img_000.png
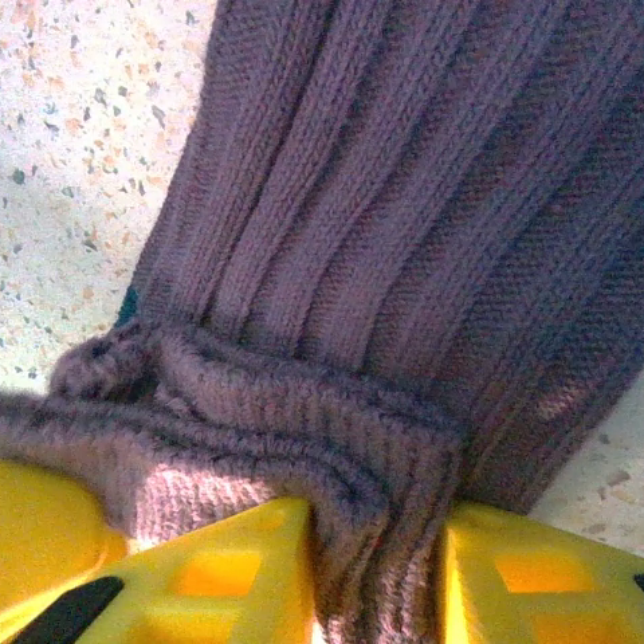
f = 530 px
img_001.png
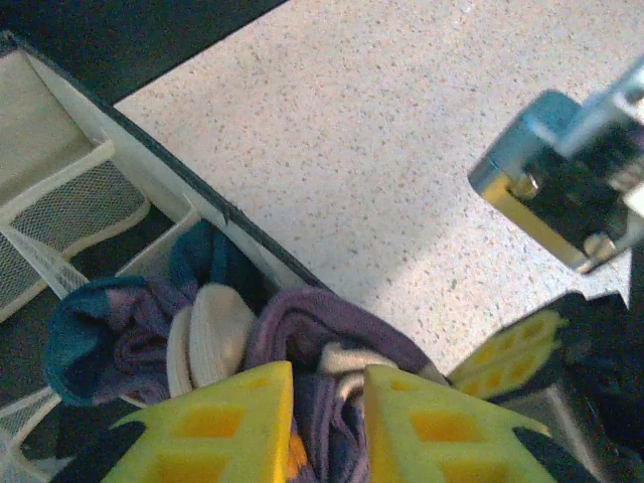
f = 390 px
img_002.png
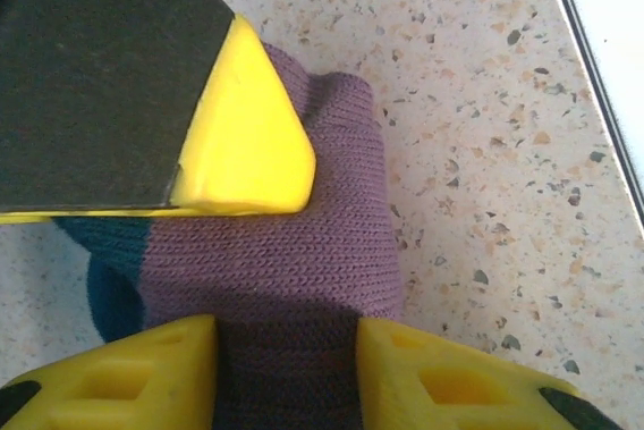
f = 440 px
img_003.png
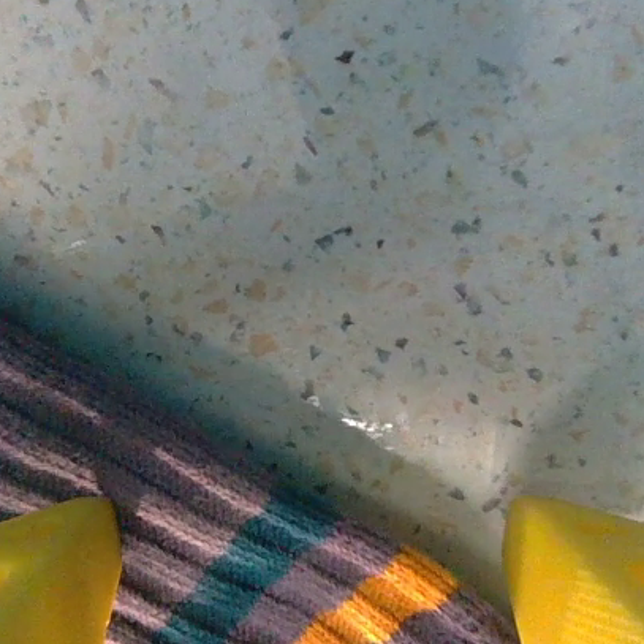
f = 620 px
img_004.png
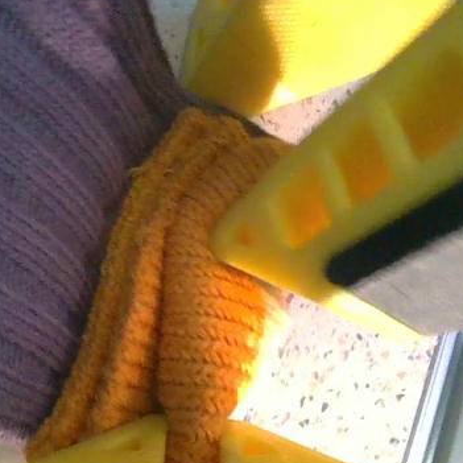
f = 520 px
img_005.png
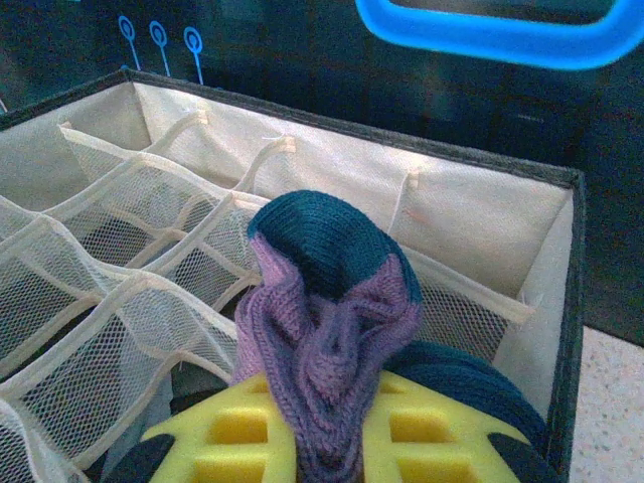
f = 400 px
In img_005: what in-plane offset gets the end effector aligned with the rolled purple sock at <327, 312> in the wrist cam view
Move 0.1 cm left and 2.0 cm up.

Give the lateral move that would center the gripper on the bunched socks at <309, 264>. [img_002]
I'd say 0.5 cm right.

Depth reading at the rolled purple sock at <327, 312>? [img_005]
Looks like 8.7 cm.

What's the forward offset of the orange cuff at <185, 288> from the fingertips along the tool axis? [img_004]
The orange cuff at <185, 288> is 1.1 cm ahead.

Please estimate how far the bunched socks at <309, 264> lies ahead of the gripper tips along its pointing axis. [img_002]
0.6 cm in the pointing direction.

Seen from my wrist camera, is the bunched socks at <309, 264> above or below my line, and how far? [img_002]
That's 1.6 cm up, gripper frame.

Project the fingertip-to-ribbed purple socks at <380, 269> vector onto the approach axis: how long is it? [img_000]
1.3 cm from the fingertips.

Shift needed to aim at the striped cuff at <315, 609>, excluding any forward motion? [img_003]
The move is 0.1 cm right and 1.8 cm down.

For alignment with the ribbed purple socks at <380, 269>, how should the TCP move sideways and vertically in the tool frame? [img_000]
Move 0.1 cm right and 4.3 cm up to align with the ribbed purple socks at <380, 269>.

